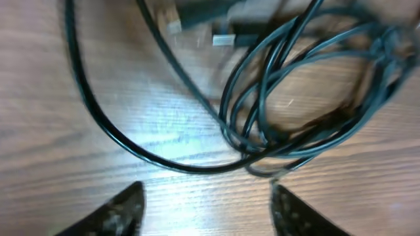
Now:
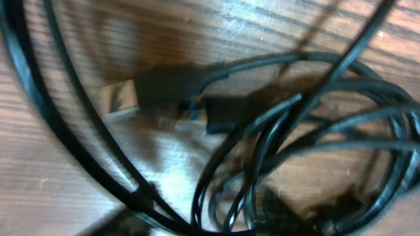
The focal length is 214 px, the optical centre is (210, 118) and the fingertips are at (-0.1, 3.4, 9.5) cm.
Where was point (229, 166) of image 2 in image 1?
[246, 79]
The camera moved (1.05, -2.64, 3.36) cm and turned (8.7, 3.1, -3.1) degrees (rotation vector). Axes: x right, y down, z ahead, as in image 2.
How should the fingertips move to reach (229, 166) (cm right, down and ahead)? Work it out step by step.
Same point in image 1: (246, 79)
Lens distortion: small
Corrected for the turn = (246, 79) rotated by (-8.7, -3.1, 3.1) degrees = (235, 114)
Parallax in y = 114 - 166 = -52 px
Pixels from centre = 114 - 118 = -4 px
Depth = (focal length * move down - pixels from centre * move ahead) / parallax = (214 * (-2.64) - (-4) * 3.36) / (-52) = (-564.96 - (-13.44)) / (-52) = -551.52 / (-52) = 10.6 cm
Right of the camera = (x - centre x) * depth / focal length = (229 - 210) * 10.6 / 214 = 0.9 cm
Down from the camera = (y - centre y) * depth / focal length = (166 - 118) * 10.6 / 214 = 2.4 cm
From the fingertips = (right, down, depth) - fingertips = (0.9, 2.4, 10.6) - (-0.1, 3.4, 9.5) = (1.0, -1.0, 1.1) cm
If I closed now, would that point be between the fingertips? maybe
